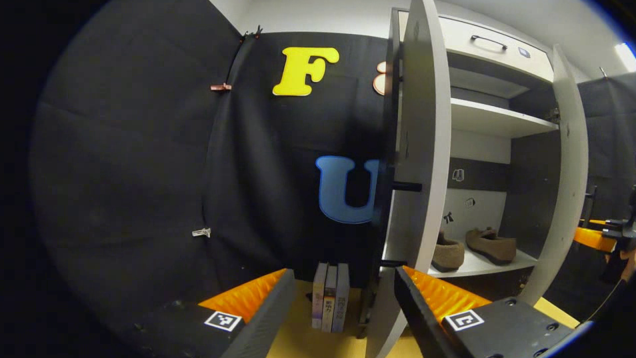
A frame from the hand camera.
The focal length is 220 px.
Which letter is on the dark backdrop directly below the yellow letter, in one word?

U

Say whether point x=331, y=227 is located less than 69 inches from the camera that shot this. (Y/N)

Y.

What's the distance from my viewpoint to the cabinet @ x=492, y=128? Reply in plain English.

The camera is 19.7 inches from the cabinet @ x=492, y=128.

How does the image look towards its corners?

The corners are dark, with a curved edge like that of a wide-angle lens.

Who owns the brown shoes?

Can't tell from the photo.

